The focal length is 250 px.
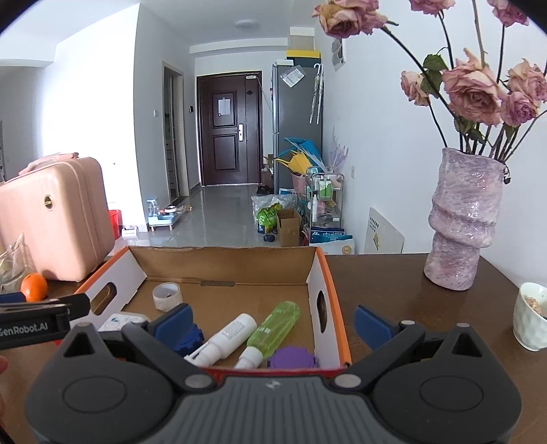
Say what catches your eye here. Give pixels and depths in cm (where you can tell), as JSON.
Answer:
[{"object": "tape roll", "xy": [166, 296], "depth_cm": 36.0}, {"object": "purple gear", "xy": [291, 357], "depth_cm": 25.1}, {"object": "green bottle", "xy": [275, 328], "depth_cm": 27.9}, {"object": "white bottle", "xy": [227, 338], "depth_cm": 26.7}, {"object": "blue gear", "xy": [187, 342]}, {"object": "white cup", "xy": [533, 319]}]

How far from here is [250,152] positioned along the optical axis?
4.30 m

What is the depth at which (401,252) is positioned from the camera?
986mm

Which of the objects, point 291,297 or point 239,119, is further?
point 239,119

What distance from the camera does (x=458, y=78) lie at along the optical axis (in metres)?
0.15

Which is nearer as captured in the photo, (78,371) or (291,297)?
(78,371)

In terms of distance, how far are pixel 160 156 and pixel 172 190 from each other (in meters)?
0.69

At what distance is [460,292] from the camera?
365 millimetres

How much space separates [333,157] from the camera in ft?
7.08

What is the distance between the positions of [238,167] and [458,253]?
442.3cm

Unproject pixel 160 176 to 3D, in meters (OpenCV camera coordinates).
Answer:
(-1.454, -0.903, 2.940)

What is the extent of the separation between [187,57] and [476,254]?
4.63 m

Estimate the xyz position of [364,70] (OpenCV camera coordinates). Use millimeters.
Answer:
(538, -1059, 1191)

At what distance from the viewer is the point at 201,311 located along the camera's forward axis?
34.9 centimetres

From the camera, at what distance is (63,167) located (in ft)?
1.02

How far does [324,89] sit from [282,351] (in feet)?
9.05

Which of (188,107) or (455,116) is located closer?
(455,116)

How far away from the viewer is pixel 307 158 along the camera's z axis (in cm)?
235.8
